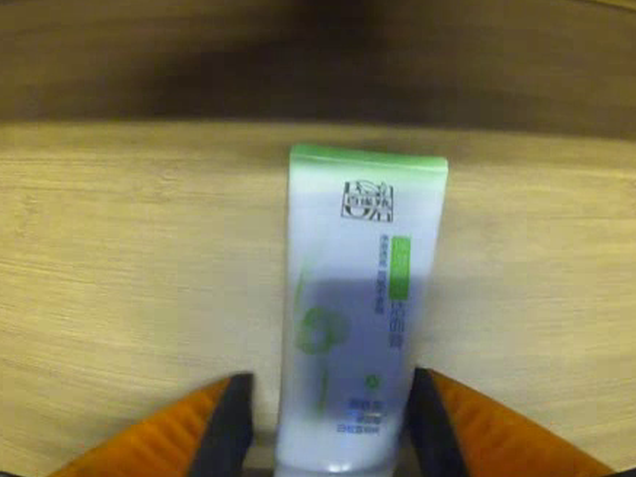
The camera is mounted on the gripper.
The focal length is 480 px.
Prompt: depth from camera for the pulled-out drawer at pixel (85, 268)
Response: I'd say 16.2 cm.

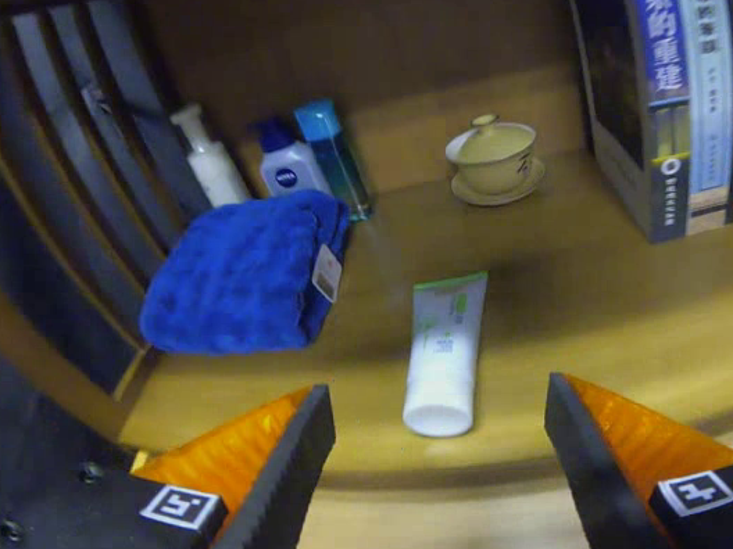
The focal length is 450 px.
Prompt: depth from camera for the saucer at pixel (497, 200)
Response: I'd say 42.6 cm.

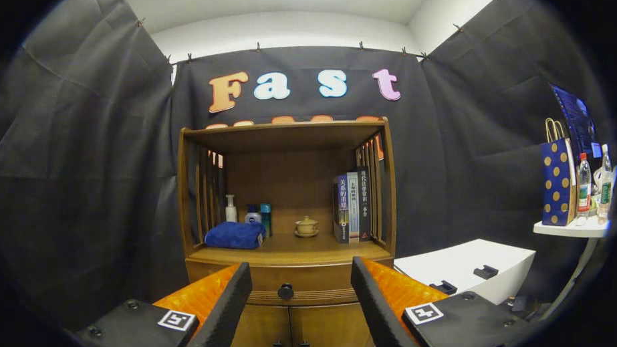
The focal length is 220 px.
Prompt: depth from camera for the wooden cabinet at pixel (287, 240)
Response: I'd say 80.0 cm.

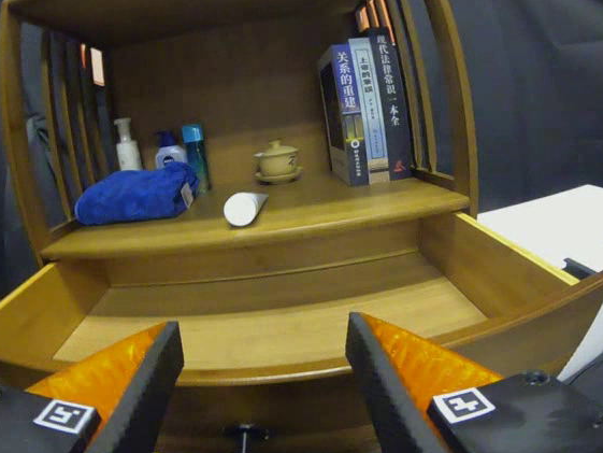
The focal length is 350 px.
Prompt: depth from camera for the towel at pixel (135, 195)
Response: I'd say 48.1 cm.

